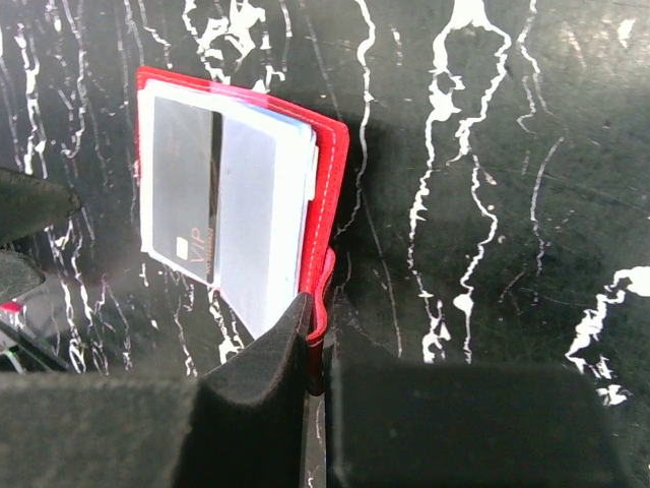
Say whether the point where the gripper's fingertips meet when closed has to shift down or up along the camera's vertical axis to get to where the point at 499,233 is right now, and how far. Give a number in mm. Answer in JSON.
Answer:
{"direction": "up", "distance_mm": 23}

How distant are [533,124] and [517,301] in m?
0.057

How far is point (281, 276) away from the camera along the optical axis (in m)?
0.163

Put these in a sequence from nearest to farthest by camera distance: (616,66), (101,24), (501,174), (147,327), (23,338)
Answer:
1. (616,66)
2. (501,174)
3. (101,24)
4. (147,327)
5. (23,338)

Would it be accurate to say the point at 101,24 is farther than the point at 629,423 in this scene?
Yes

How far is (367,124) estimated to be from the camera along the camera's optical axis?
16.4cm

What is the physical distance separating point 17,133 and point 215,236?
25.6cm

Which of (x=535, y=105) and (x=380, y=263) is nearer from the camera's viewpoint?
(x=535, y=105)

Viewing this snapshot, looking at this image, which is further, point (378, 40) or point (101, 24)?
point (101, 24)

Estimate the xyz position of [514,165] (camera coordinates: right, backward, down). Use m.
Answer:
(0.059, -0.135, -0.025)

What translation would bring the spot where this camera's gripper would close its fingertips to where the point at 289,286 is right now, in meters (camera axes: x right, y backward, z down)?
(-0.011, -0.012, -0.004)

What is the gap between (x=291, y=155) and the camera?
14.5cm

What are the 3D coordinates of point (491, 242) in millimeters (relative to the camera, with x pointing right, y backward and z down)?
(56, -146, 0)

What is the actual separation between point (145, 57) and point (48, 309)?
290 millimetres

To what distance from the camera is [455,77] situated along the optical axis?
5.51 inches

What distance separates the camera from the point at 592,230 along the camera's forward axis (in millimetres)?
126

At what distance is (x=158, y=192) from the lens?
23.8cm

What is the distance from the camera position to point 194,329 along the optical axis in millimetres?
271

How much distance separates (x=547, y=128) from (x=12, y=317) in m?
0.555

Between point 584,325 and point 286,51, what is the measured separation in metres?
0.148

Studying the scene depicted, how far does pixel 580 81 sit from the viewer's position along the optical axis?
119mm

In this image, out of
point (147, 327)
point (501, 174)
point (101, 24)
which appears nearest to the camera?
point (501, 174)

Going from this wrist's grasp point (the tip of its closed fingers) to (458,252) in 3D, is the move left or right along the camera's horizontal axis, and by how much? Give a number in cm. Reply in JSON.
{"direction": "right", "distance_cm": 4.9}

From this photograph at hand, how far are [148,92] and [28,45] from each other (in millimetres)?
156

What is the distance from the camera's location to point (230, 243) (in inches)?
7.77

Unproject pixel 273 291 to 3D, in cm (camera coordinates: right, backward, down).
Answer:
(-1.9, -16.8, 1.8)

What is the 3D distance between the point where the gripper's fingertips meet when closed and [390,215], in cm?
4.4
